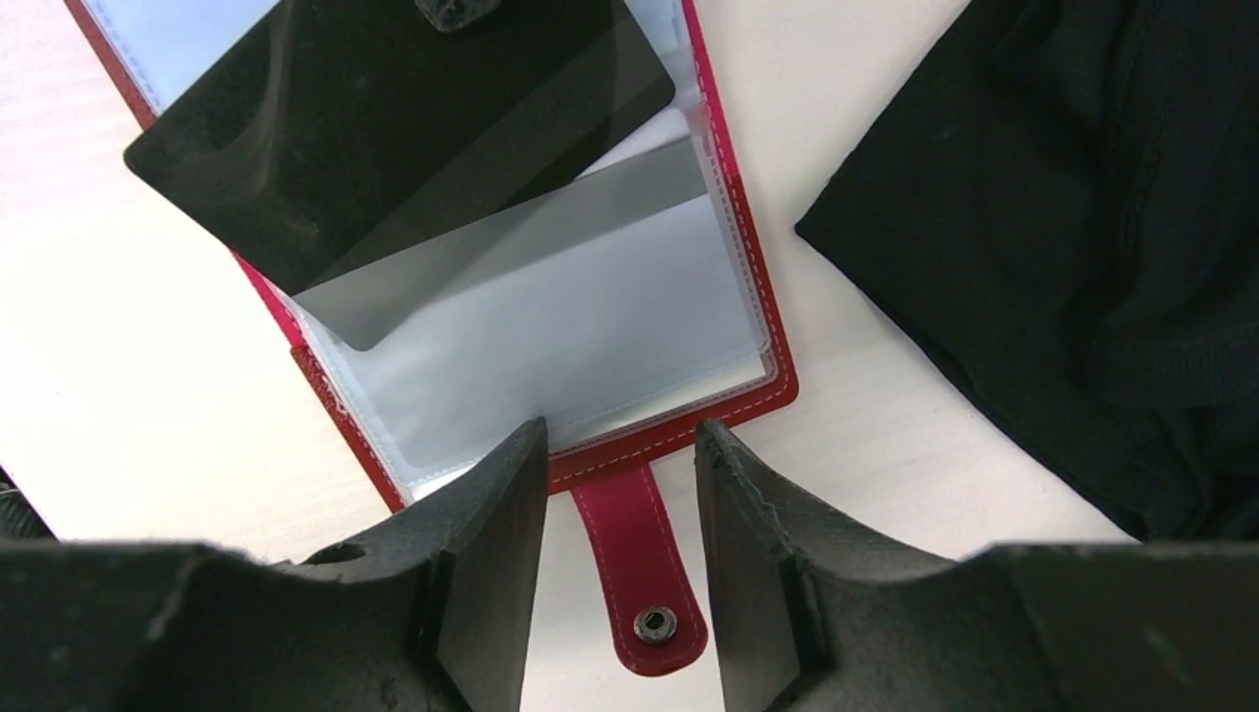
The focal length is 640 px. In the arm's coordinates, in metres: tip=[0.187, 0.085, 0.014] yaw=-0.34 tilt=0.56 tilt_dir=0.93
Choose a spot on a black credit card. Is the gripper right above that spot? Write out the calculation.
Black credit card: at (368, 129)
Going straight down, the gripper lands at: (619, 430)
Offset right in the picture ≈ -0.046 m
Offset up in the picture ≈ 0.067 m
Picture right, in the arm's axes = (cos(yaw), sin(yaw)) = (cos(-0.34), sin(-0.34)) = (0.943, -0.333)
Picture up, in the arm's axes = (-sin(yaw), cos(yaw)) = (0.333, 0.943)
Move = offset right * picture right + offset up * picture up = -0.046 * (0.943, -0.333) + 0.067 * (0.333, 0.943) = (-0.021, 0.078) m
Target = tip + move = (0.187, 0.085) + (-0.021, 0.078) = (0.166, 0.163) m
Length of the move = sqrt((-0.021)^2 + 0.078^2) = 0.081 m
Lined up (within 0.02 m)? 0.081 >= 0.02, so no
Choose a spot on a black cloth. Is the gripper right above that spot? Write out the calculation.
Black cloth: at (1034, 214)
Going straight down, the gripper lands at: (619, 430)
Offset right in the picture ≈ 0.097 m
Offset up in the picture ≈ 0.048 m
Picture right, in the arm's axes = (cos(yaw), sin(yaw)) = (cos(-0.34), sin(-0.34)) = (0.943, -0.333)
Picture up, in the arm's axes = (-sin(yaw), cos(yaw)) = (0.333, 0.943)
Move = offset right * picture right + offset up * picture up = 0.097 * (0.943, -0.333) + 0.048 * (0.333, 0.943) = (0.107, 0.013) m
Target = tip + move = (0.187, 0.085) + (0.107, 0.013) = (0.294, 0.098) m
Length of the move = sqrt(0.107^2 + 0.013^2) = 0.108 m
Lined up (within 0.02 m)? 0.108 >= 0.02, so no
